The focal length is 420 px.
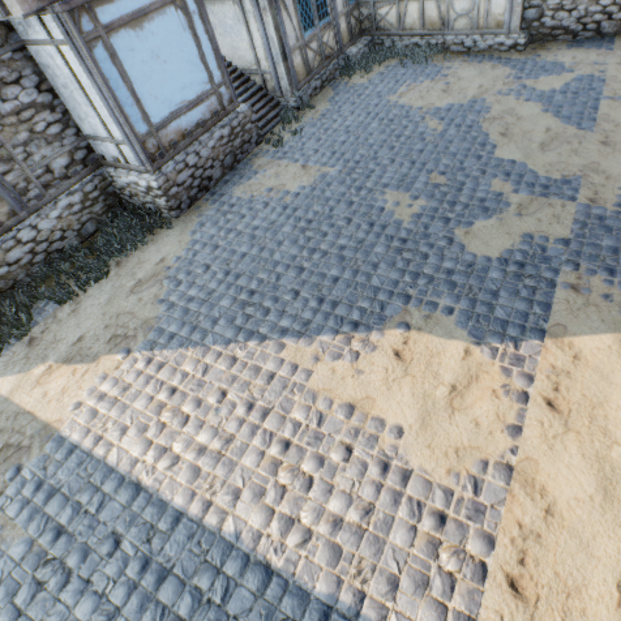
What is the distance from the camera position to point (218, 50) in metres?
9.15

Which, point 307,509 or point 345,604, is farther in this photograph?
point 307,509

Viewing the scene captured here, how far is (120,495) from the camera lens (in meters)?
5.55

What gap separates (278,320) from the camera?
22.2 ft

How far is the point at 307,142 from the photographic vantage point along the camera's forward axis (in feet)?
33.9

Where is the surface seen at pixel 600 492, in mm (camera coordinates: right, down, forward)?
(3048, 1898, 4228)

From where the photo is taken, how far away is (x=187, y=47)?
8558 millimetres

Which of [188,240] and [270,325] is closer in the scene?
[270,325]

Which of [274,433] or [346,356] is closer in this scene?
[274,433]

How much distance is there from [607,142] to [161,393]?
951 centimetres

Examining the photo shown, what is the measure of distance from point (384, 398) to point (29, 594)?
447 centimetres

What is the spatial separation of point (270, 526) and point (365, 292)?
3.52 meters

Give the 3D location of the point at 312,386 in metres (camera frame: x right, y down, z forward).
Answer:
(0.05, 1.03, 5.86)

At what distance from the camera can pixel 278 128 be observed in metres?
11.2

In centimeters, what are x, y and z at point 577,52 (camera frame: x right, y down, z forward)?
(742, -718, 1052)

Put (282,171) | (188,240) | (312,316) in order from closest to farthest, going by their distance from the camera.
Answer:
(312,316)
(188,240)
(282,171)

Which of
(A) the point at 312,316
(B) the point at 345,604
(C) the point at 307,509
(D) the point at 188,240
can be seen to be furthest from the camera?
(D) the point at 188,240

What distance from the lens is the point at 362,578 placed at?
4339 mm

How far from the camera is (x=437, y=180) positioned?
8.19 m

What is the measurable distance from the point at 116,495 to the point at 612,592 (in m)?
5.45

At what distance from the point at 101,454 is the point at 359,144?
8053mm

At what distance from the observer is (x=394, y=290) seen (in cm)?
661

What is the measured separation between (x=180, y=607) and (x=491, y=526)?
3.28m
